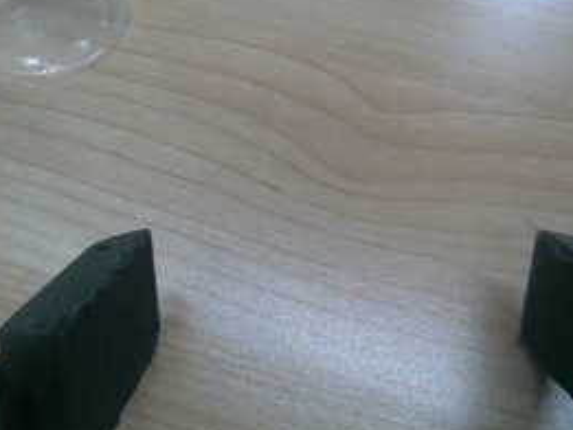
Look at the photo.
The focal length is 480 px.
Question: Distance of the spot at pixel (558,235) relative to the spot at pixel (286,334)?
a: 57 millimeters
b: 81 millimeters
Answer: a

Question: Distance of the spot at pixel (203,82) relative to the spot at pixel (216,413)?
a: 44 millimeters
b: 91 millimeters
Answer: b

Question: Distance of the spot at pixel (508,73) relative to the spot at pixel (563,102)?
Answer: 17 millimeters

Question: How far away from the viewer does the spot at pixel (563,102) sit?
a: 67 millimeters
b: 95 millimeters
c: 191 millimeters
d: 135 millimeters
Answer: d

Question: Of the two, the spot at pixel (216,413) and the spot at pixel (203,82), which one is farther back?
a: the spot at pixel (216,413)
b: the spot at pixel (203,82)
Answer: b

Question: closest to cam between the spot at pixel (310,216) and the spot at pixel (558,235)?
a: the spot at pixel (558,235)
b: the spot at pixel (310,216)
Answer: a

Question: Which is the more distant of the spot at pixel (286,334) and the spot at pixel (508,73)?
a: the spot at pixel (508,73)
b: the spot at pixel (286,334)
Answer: a

